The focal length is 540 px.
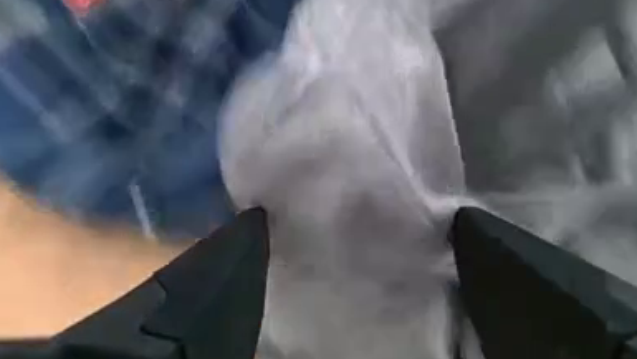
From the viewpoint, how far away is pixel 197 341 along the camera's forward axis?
62 mm

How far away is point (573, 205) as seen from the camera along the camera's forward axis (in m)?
0.137

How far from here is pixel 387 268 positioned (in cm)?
12.3

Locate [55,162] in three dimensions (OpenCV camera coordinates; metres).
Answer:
(-0.063, -0.004, 0.127)

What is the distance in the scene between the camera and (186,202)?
129 millimetres

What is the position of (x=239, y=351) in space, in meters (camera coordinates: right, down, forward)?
(-0.012, 0.026, 0.082)

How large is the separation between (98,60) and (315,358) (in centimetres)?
9.9

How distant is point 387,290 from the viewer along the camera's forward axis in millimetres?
125

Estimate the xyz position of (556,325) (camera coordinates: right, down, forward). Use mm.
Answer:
(32, 19, 72)

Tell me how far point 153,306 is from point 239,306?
0.017 metres

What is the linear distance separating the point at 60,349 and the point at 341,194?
0.277 feet

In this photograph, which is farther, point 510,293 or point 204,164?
point 204,164

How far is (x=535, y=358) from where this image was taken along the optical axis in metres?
0.078

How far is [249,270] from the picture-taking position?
0.085 meters

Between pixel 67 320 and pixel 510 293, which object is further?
pixel 67 320

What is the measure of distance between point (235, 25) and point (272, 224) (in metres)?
0.070

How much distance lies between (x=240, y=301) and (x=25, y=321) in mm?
83

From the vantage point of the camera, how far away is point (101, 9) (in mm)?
155

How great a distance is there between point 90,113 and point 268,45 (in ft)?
0.177

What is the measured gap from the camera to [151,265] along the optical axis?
0.142 m

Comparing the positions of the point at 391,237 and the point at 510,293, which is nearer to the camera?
the point at 510,293
